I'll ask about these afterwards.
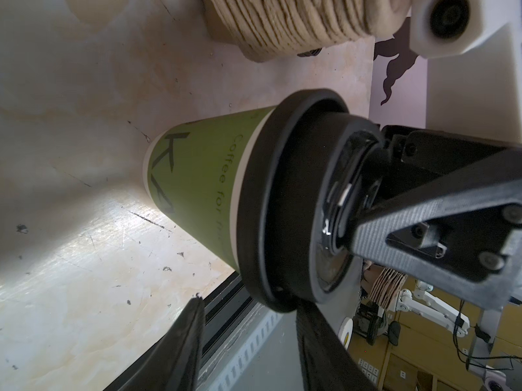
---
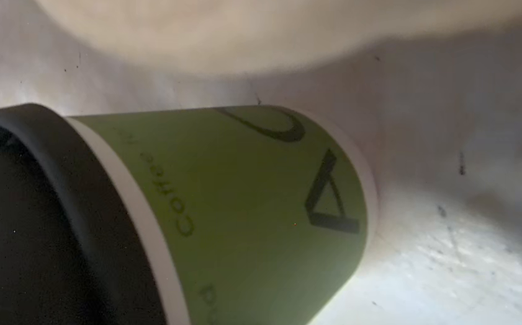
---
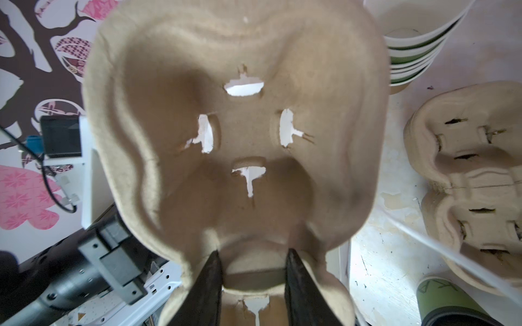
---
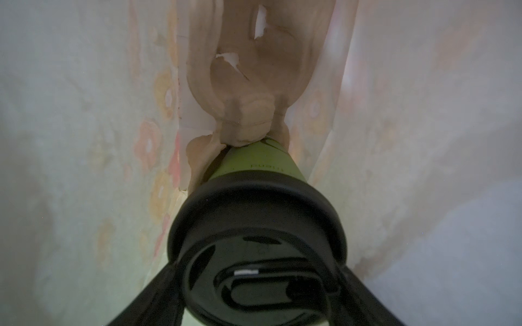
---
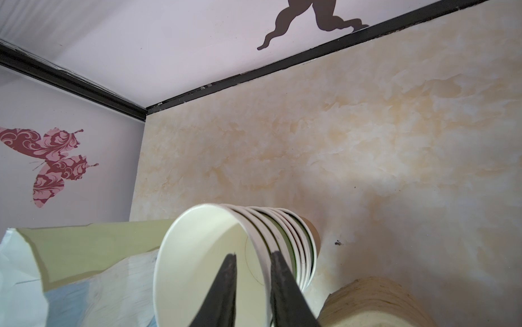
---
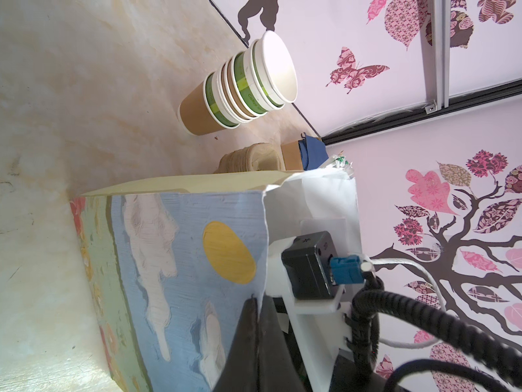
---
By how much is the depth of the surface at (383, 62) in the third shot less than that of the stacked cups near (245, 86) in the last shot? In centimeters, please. 22.0 centimeters
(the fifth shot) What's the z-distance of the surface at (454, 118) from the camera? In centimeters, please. about 24.4 centimeters
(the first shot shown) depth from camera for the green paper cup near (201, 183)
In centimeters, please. about 9.0 centimeters
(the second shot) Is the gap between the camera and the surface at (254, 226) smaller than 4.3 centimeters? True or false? false
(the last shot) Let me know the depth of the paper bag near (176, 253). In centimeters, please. about 11.9 centimeters
